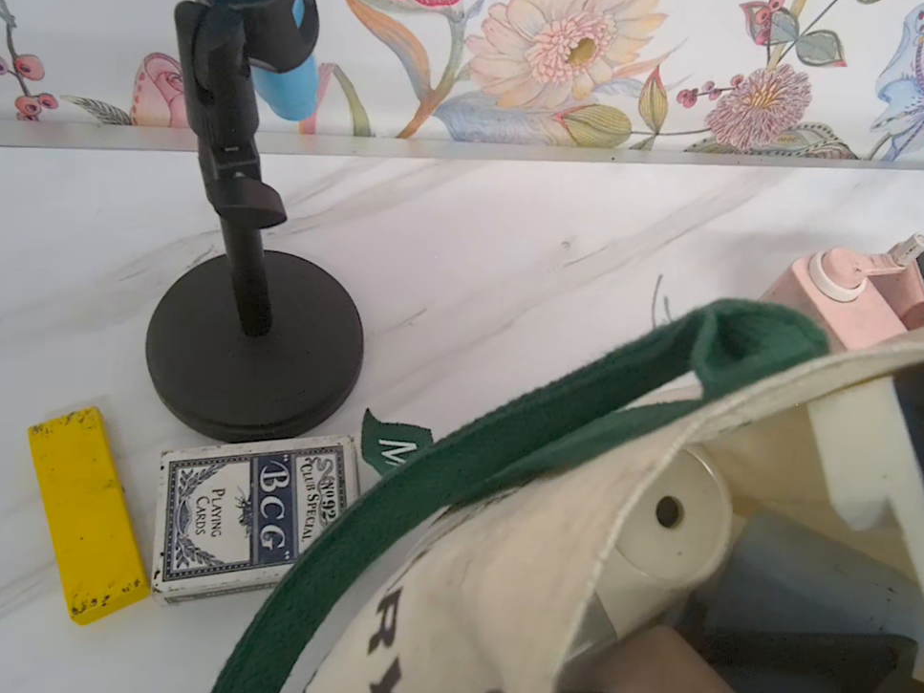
Input: Going sideways from the left border of the picture to the card deck, would the path cross the yellow bar's horizontal position?
Output: yes
Input: If the yellow bar were shoved straight toward the card deck, which way would it slide in the camera's view, right or left?
Output: right
Input: To push the black stand seen at column 254, row 361 out of the shot without it ever being centred, should the camera turn left or right?
Output: right
